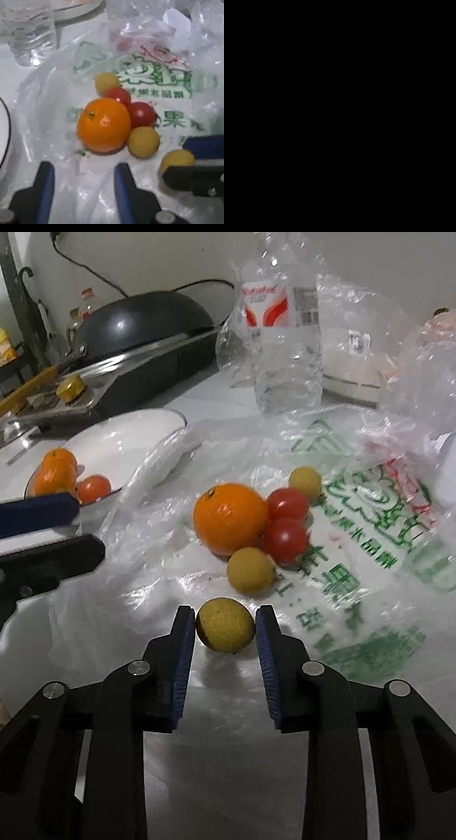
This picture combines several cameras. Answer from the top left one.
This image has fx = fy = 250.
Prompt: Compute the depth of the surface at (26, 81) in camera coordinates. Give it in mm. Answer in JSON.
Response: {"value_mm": 191}

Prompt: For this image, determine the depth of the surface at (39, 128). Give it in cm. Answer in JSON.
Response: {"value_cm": 17.9}

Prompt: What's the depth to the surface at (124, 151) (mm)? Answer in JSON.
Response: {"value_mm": 210}

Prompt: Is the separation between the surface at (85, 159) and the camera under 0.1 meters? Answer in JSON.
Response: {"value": false}

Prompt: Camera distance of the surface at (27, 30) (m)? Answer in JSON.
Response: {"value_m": 0.274}

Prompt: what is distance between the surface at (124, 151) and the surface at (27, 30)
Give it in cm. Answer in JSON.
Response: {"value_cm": 18.3}

